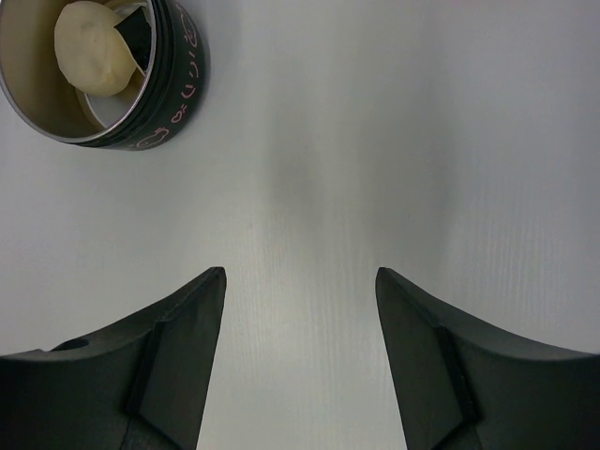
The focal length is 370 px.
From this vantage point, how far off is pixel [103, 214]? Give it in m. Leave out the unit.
0.300
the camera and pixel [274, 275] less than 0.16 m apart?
No
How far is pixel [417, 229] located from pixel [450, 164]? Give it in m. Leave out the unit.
0.046
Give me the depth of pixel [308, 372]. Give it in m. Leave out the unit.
0.272
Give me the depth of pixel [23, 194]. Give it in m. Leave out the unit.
0.318
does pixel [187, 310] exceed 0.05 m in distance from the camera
Yes
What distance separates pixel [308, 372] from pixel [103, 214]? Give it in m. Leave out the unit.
0.208
